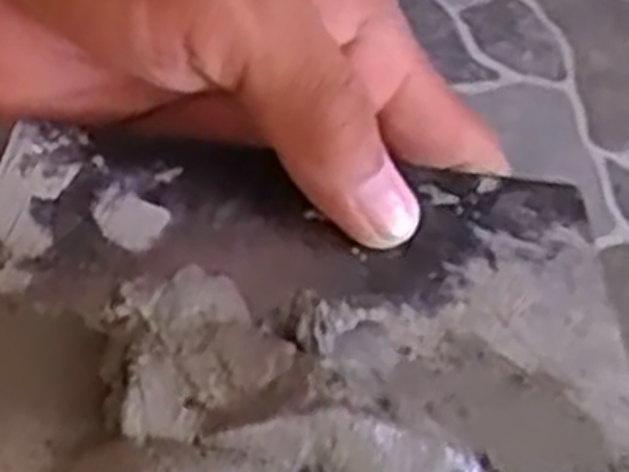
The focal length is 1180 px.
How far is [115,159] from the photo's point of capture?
0.791 feet

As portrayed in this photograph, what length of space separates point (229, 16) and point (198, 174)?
1.64 inches

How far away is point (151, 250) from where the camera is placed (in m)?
0.232

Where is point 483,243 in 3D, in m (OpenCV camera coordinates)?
(0.035, 0.002, 0.251)

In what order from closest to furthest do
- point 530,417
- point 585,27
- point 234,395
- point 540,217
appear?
point 234,395 → point 530,417 → point 540,217 → point 585,27

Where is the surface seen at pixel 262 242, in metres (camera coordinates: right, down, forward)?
(-0.011, 0.001, 0.241)

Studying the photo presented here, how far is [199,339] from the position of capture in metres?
0.207

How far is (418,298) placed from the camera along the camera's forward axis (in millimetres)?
241

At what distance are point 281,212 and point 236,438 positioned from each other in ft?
0.202

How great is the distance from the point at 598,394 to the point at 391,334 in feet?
0.136

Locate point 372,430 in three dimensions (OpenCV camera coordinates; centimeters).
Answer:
(1.0, 3.3, 20.2)

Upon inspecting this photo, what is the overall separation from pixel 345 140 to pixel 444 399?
5.4 centimetres

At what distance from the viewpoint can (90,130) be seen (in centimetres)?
24.5

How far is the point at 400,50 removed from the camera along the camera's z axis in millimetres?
246

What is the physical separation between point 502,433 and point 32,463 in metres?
0.089

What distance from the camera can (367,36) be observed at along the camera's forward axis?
238 millimetres

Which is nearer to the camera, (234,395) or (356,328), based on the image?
(234,395)

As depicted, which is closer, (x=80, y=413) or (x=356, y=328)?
(x=80, y=413)

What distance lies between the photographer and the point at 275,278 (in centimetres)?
23.5

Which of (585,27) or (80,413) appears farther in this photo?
(585,27)

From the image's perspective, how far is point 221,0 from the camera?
0.689 ft

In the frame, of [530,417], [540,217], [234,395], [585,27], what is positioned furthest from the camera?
[585,27]
